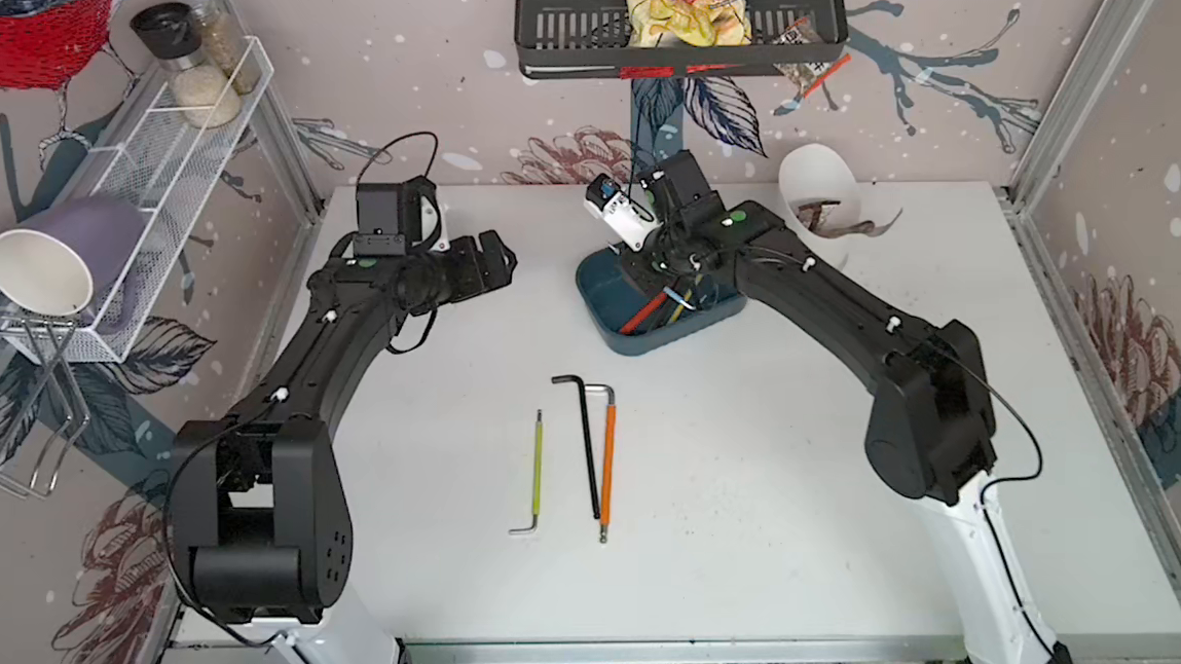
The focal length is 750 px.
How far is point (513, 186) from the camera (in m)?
1.270
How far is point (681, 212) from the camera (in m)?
0.758
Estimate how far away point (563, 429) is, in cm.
97.0
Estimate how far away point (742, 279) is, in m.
0.694
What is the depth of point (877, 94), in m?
1.163
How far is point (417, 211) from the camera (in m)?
0.753
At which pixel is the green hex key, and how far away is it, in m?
(540, 432), 0.966 m
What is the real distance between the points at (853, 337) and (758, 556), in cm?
38.6
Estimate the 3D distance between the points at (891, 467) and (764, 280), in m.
0.194
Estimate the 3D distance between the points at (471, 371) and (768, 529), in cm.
44.1
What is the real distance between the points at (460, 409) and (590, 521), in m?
0.230
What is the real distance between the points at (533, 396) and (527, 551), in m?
0.200
